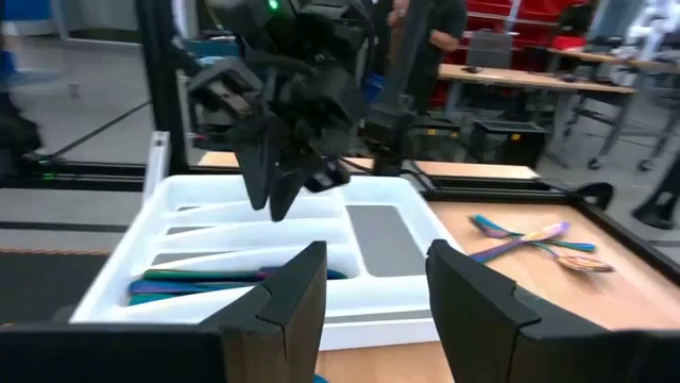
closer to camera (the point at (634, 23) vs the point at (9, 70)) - The point at (634, 23).
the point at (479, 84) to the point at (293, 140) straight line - 337 cm.
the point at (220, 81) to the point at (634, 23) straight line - 370 cm.
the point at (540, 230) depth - 57 cm.
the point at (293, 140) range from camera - 33 cm.
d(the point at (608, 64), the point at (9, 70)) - 558 cm.
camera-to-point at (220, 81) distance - 27 cm.
